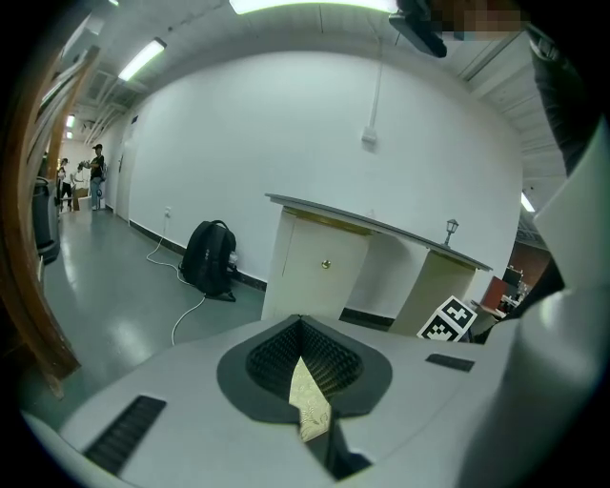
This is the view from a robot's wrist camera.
### What depth does the camera see the black backpack at (208, 260) at? Answer in a sentence.
Measured from the camera, the black backpack at (208, 260) is 35.9 inches away.

### does the spot at (416, 193) exceed 20 inches in distance from the camera
Yes

### How far away does the spot at (380, 192) sit from the point where this was shot? Answer in a sentence.
The spot at (380, 192) lies at roughly 33.3 inches from the camera.

### Is the spot at (395, 270) nearer the camera than the spot at (336, 358) is?
No

